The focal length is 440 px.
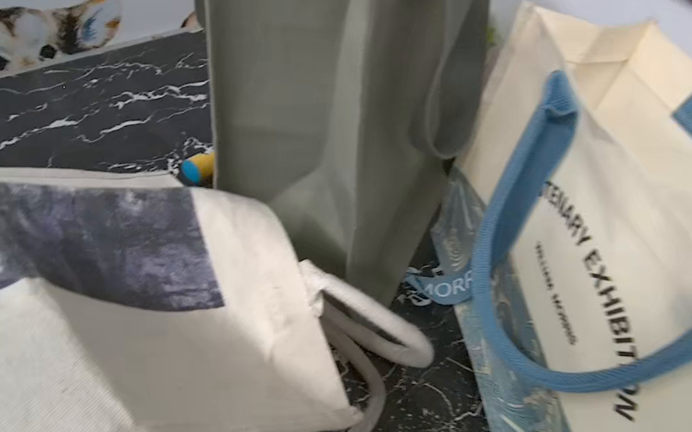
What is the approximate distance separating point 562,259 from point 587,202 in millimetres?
42

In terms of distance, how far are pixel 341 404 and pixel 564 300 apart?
17.1 centimetres

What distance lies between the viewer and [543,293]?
32.3 cm

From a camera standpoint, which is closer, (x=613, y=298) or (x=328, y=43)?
(x=613, y=298)

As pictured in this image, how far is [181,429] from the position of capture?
0.623ft

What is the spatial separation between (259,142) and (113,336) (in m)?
0.199

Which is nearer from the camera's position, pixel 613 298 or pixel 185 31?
pixel 613 298

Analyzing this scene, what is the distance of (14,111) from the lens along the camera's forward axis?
1.798ft

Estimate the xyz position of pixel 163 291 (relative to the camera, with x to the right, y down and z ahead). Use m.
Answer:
(-0.104, 0.042, 0.252)

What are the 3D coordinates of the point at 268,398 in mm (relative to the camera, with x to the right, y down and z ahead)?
(-43, 96, 237)

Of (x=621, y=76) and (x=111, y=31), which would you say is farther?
(x=111, y=31)

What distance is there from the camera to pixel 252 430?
215 mm

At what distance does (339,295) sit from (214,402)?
0.102m

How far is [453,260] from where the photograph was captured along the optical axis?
0.467 m

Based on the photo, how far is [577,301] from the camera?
11.41 inches

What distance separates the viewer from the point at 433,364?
1.351ft

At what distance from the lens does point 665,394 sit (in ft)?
0.746
